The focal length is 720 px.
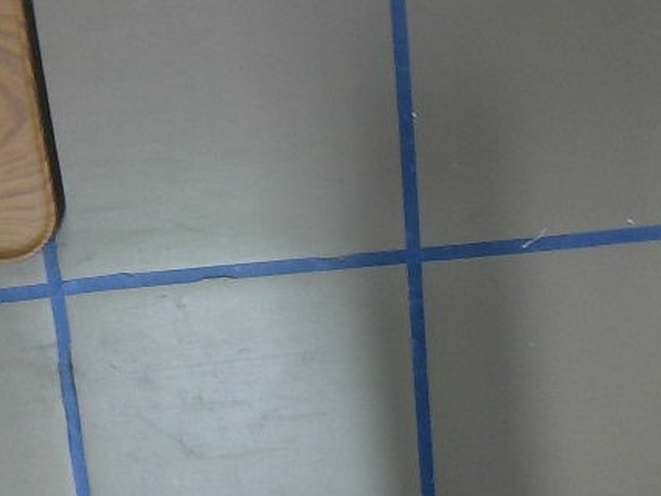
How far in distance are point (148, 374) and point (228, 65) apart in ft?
0.703

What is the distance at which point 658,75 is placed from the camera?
0.471 m

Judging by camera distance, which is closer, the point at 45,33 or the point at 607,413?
the point at 45,33

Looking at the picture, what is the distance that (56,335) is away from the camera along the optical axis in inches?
18.98

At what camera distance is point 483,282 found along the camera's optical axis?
0.486 metres

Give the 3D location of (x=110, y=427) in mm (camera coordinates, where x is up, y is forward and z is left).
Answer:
(-125, 492, 153)

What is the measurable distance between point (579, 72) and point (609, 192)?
81 millimetres

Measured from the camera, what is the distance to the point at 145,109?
0.464 meters

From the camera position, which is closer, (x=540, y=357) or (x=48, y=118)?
(x=48, y=118)

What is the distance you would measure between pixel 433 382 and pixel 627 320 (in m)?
0.137

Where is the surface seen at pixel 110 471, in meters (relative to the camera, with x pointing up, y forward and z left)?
(-0.158, 0.496, 0.154)

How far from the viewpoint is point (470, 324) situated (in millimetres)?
489

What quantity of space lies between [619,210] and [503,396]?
0.482 ft

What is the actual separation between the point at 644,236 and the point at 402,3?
8.70 inches

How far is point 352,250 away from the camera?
480 mm

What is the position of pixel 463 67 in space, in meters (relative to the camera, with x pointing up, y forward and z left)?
(0.116, 0.466, -0.085)

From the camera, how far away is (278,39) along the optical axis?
0.461m

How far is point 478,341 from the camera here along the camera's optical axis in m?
0.491

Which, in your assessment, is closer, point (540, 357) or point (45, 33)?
point (45, 33)

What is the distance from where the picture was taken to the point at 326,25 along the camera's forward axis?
0.460 meters

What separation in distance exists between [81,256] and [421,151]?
0.236 meters
